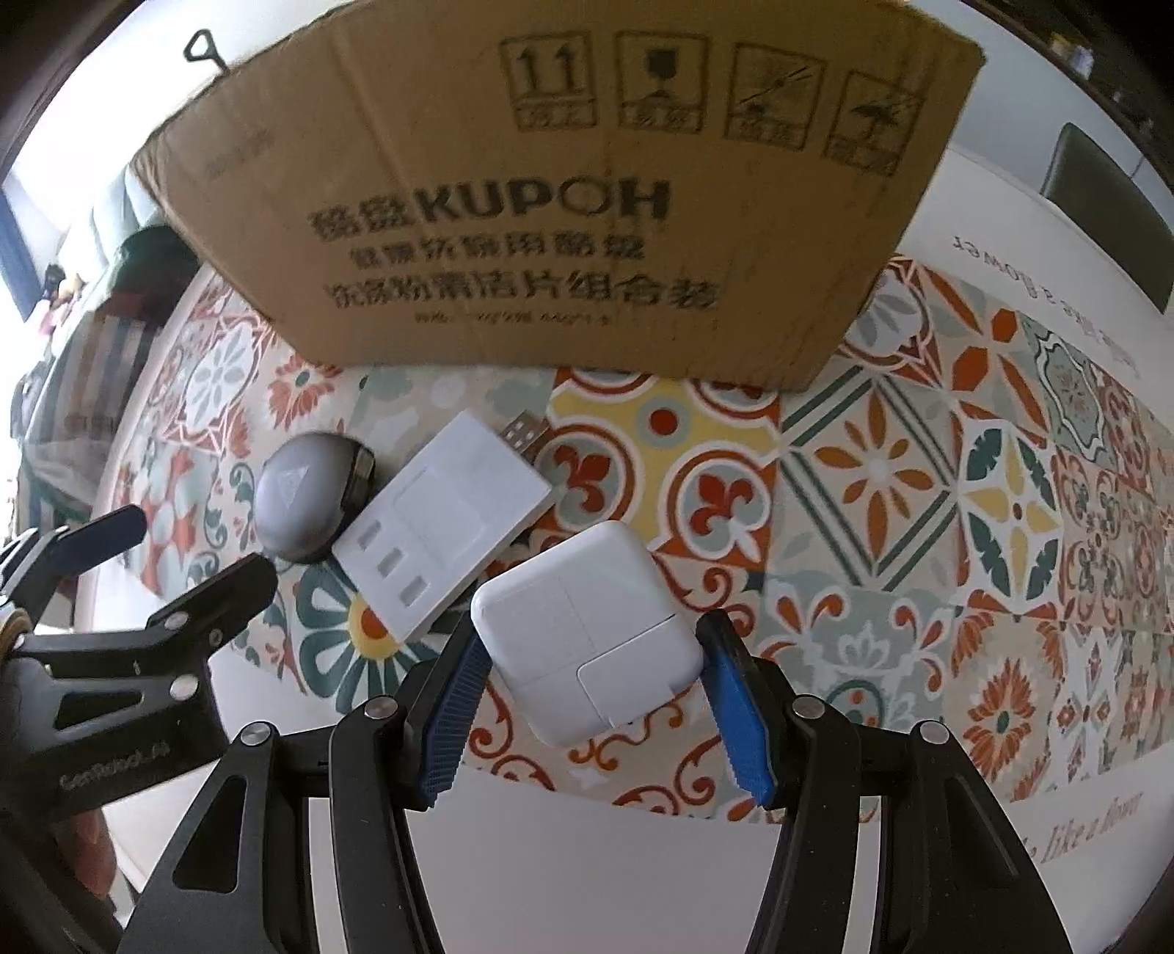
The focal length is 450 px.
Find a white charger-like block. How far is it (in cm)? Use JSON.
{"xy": [588, 641], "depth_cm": 9.3}
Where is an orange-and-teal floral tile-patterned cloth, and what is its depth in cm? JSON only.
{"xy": [943, 528], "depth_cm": 14.9}
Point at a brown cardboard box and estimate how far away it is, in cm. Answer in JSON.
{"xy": [666, 187], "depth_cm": 8.3}
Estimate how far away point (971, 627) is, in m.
0.136
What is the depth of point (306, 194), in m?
0.084
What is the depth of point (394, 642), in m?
0.155
